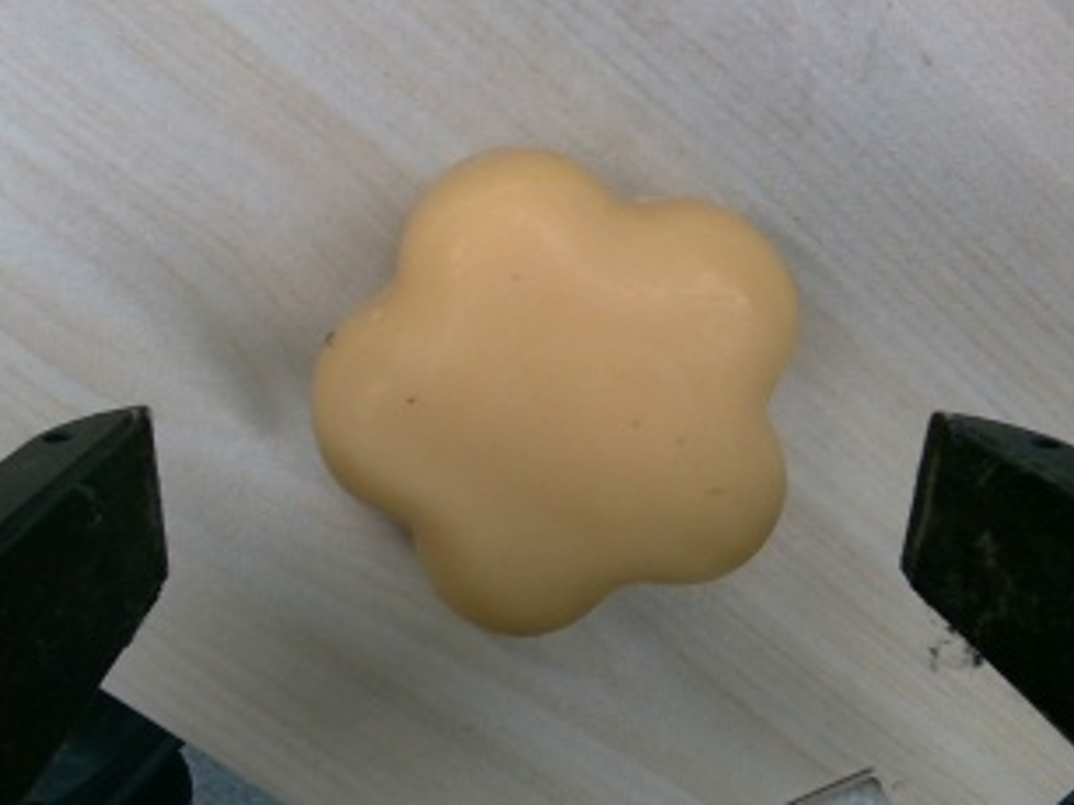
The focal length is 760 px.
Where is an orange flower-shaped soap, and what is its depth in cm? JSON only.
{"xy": [561, 386], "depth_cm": 9.4}
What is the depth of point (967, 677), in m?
0.14
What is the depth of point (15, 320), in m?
0.13
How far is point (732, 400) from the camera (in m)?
0.10
